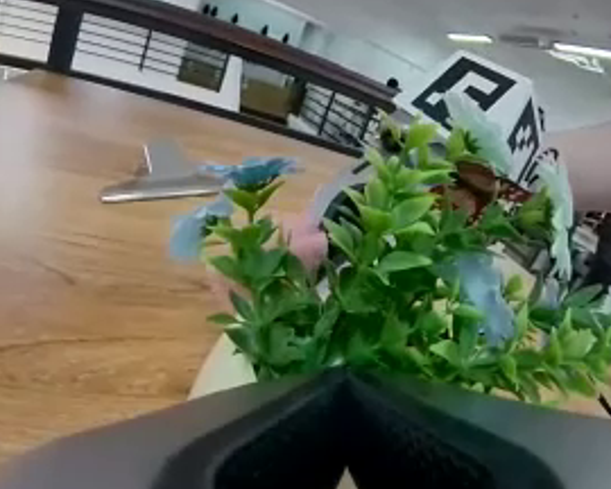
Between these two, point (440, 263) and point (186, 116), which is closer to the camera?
point (440, 263)

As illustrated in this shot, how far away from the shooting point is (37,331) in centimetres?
17.1

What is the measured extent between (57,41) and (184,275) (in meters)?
0.84

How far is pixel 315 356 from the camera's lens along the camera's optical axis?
124 mm

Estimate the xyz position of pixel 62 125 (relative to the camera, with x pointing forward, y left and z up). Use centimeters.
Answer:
(41.2, 34.4, 15.6)

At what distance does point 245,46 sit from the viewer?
0.77m

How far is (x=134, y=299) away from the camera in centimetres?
22.4

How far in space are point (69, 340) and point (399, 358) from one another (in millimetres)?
177

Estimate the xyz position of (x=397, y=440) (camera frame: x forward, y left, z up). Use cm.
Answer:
(8.0, -2.2, -5.0)

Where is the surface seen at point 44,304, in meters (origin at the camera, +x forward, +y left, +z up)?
(0.187, 0.161, -0.040)

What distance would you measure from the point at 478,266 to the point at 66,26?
101.2cm

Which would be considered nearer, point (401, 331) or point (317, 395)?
point (317, 395)

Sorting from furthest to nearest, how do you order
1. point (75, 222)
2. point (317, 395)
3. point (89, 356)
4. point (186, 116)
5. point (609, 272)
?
1. point (609, 272)
2. point (186, 116)
3. point (75, 222)
4. point (89, 356)
5. point (317, 395)

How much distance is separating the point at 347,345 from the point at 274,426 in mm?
51

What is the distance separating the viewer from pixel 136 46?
450.5 centimetres

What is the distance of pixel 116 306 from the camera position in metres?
0.21

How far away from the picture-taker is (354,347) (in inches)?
4.81

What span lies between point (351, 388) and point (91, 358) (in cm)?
15.3

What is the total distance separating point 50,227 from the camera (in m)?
0.25

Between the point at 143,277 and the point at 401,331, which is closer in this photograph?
the point at 401,331

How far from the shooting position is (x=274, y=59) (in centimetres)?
81.4

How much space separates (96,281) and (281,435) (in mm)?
200

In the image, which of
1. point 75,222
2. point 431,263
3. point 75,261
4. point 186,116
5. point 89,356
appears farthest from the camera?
point 186,116
